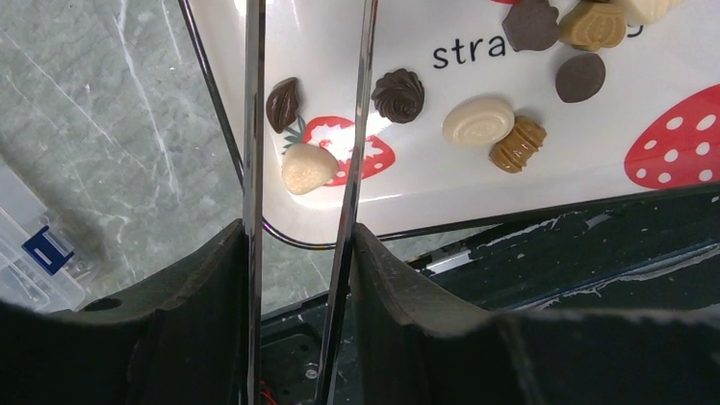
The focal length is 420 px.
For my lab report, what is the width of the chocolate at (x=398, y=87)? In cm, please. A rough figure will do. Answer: Edge to edge, the chocolate at (x=398, y=87) spans 3 cm.
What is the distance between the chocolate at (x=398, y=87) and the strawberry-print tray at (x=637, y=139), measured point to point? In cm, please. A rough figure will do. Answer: The distance from the chocolate at (x=398, y=87) to the strawberry-print tray at (x=637, y=139) is 15 cm.
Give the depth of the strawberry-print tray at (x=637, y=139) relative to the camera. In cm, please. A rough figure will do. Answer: From the viewpoint of this photo, the strawberry-print tray at (x=637, y=139) is 24 cm away.
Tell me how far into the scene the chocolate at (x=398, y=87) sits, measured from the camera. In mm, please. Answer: The camera sees the chocolate at (x=398, y=87) at a depth of 225 mm.
